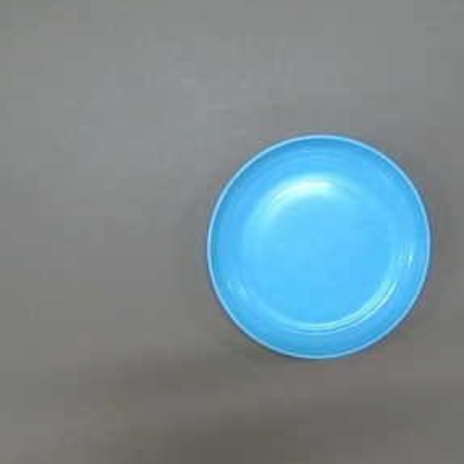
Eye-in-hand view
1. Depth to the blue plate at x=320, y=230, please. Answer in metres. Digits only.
0.568
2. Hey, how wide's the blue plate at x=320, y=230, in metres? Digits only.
0.196
